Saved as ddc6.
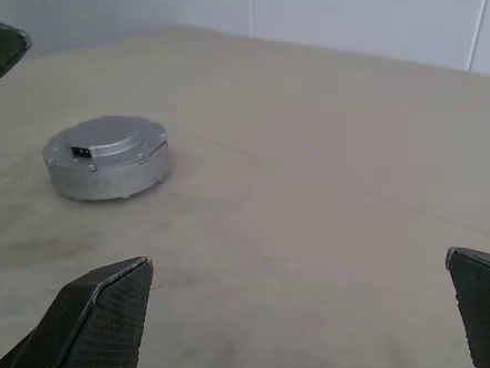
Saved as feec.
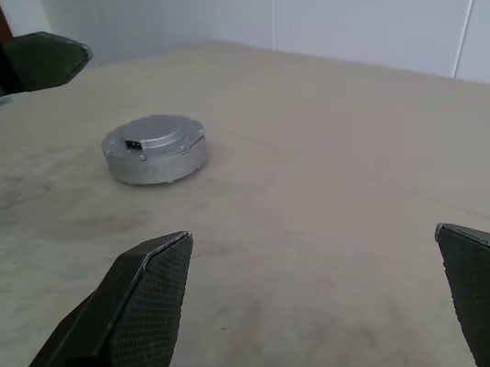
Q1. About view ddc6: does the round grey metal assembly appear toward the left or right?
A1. left

